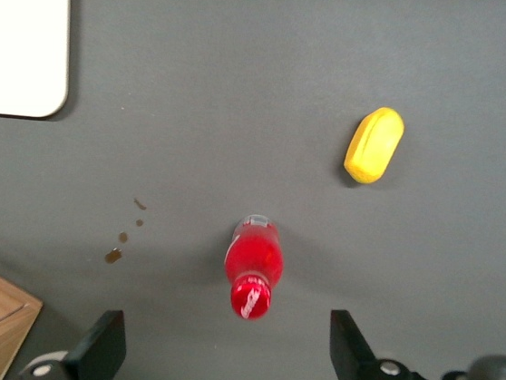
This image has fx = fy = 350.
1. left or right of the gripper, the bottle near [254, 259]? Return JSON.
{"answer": "right"}
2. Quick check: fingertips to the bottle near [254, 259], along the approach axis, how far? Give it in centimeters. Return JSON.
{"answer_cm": 12.7}
